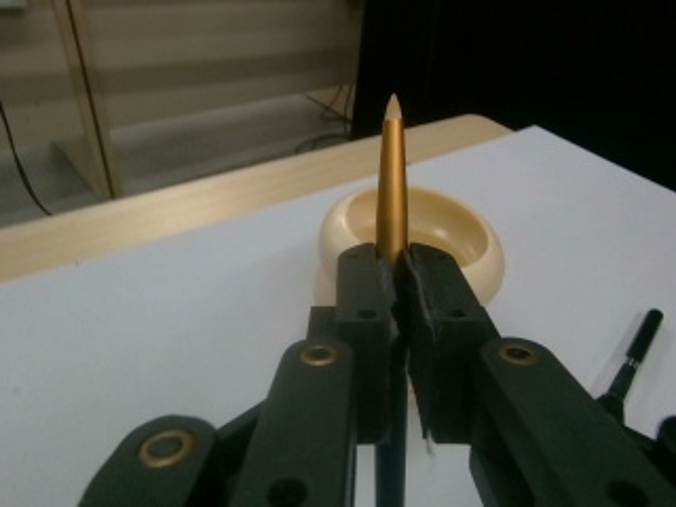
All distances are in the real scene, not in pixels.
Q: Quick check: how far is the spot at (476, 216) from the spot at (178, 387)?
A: As the crow flies, the spot at (476, 216) to the spot at (178, 387) is 19.6 cm.
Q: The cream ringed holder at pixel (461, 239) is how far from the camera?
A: The cream ringed holder at pixel (461, 239) is at a depth of 27.2 cm.
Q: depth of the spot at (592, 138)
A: The spot at (592, 138) sits 111.4 cm from the camera.
